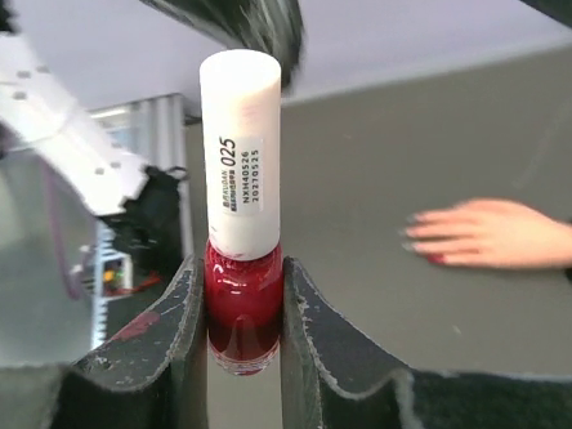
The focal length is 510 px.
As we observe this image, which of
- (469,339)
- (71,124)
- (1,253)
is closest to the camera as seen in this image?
(71,124)

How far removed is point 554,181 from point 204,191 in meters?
0.47

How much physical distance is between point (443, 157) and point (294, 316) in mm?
649

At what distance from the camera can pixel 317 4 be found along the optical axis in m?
0.75

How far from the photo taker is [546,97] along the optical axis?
0.76m

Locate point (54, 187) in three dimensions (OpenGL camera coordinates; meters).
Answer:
(-0.351, 0.041, -0.746)

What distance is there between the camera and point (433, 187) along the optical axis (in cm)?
68.2

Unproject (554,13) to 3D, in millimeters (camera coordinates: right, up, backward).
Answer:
(76, 57, -144)

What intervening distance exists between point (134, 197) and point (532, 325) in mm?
453

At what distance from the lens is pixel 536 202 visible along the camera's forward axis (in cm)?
65.4

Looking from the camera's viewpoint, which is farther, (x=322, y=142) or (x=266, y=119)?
(x=322, y=142)

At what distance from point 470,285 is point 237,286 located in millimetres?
535

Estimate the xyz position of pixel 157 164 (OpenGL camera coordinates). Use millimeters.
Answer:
(-193, 76, -750)

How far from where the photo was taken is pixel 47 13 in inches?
26.87

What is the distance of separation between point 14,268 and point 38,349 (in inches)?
5.23

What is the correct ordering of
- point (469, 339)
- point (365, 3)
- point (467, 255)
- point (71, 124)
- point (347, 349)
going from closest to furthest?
point (347, 349) < point (71, 124) < point (469, 339) < point (467, 255) < point (365, 3)

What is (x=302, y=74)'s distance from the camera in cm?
85.3

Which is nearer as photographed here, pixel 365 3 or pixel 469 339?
pixel 469 339

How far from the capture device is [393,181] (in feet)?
2.28

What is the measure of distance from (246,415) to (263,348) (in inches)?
17.67

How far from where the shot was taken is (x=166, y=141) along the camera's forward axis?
0.78 m

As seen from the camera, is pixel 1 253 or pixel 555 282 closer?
pixel 555 282

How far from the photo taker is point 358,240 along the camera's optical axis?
64.7 cm
